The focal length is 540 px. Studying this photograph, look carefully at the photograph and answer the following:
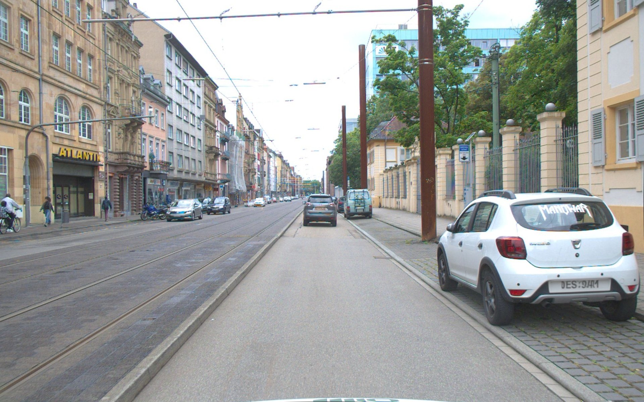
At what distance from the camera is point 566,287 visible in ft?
19.2

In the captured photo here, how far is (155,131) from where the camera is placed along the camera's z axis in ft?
181

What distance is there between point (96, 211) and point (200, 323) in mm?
37390

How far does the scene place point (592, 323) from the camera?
256 inches

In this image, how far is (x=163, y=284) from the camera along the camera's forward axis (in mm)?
8901

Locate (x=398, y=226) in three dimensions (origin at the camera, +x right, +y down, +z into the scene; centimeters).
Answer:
(347, 134, 2626)

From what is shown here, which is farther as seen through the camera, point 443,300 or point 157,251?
point 157,251

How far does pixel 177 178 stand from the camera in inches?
2338

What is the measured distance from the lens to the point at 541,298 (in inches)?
274

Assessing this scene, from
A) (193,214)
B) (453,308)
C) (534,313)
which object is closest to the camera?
(534,313)

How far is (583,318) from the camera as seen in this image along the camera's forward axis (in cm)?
681

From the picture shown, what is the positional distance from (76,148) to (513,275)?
36.3 metres

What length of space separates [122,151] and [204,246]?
33.3m

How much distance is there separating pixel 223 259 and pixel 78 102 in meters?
29.8

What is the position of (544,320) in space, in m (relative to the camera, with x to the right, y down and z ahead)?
(2.71, 1.46, 6.74)

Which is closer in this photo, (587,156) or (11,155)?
(587,156)

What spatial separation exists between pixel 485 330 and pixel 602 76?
9.37 m

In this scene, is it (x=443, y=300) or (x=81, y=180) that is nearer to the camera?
(x=443, y=300)

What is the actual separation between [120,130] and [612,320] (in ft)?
142

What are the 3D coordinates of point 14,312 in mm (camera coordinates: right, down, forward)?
(-3969, 1390, 6868)

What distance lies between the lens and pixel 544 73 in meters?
31.4

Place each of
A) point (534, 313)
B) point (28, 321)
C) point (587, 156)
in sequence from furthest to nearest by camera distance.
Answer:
point (587, 156) → point (534, 313) → point (28, 321)

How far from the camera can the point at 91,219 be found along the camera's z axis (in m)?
38.1
